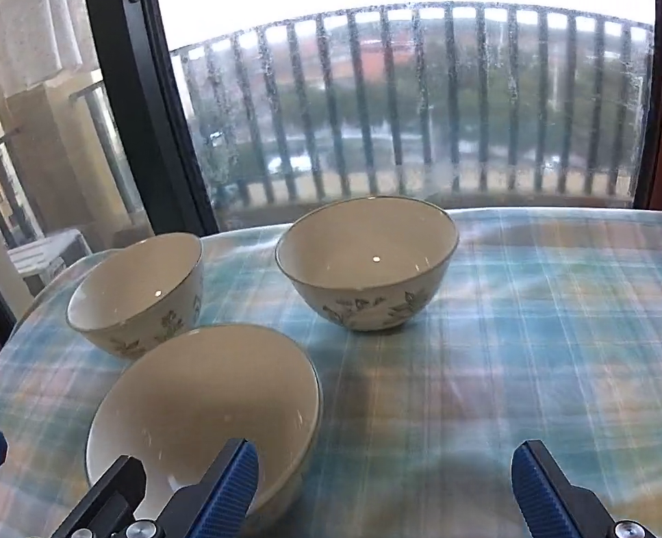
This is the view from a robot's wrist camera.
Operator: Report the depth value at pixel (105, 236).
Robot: 233.4cm
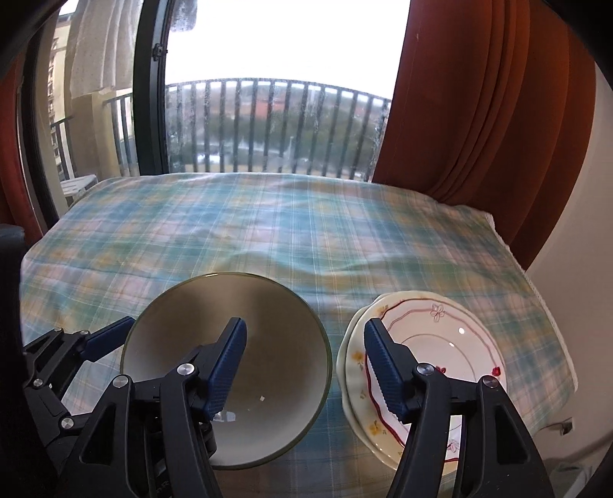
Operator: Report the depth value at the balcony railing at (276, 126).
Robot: 60.5cm
